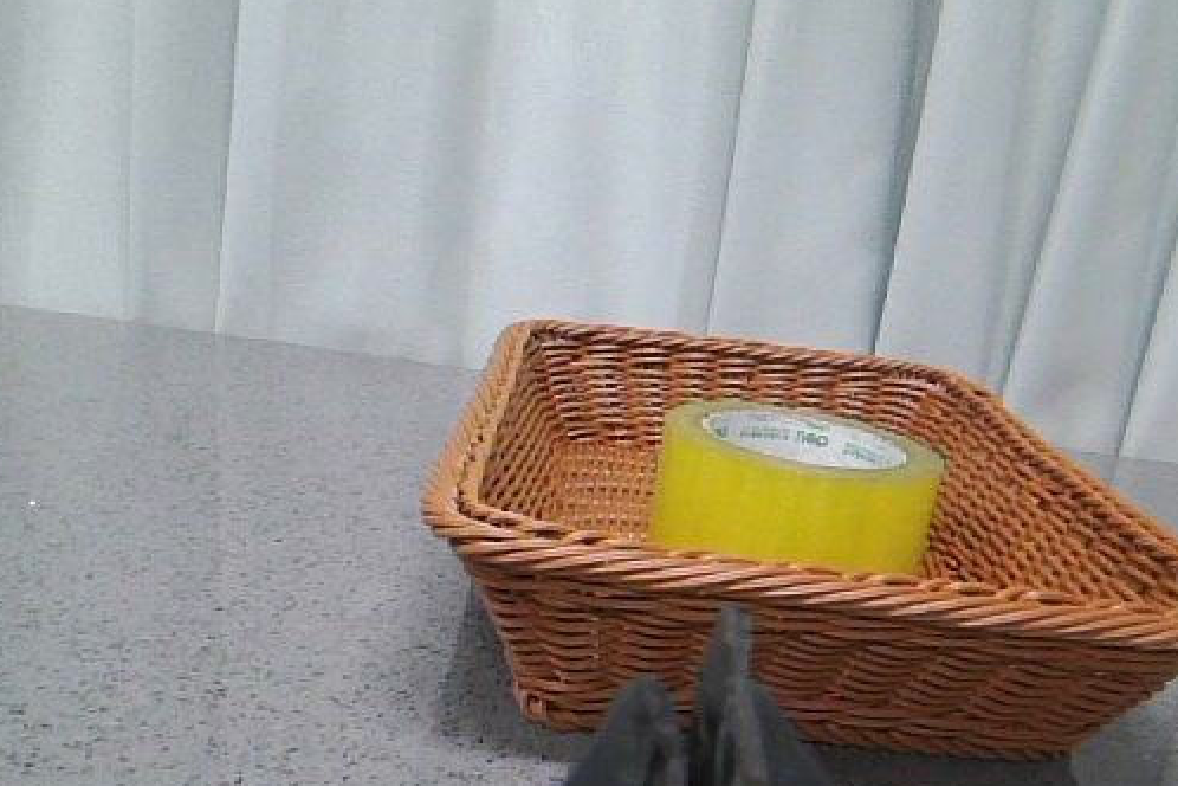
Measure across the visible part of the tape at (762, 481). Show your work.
Actual size ≈ 10.3 cm
Edge pixels: (660, 468), (932, 503)
Apparent size = √((932 − 660)² + (503 − 468)²) = 274 px
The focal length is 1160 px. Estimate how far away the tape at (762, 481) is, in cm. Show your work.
Depth = focal length × actual size ÷ apparent size = 1160 × 10.3 ÷ 274 = 43.6 cm
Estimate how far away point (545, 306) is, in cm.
77.1
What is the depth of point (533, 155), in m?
0.737
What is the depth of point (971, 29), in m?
0.718
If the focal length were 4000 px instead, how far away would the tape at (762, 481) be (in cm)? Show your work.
Depth = focal length × actual size ÷ apparent size = 4000 × 10.3 ÷ 274 = 150.4 cm
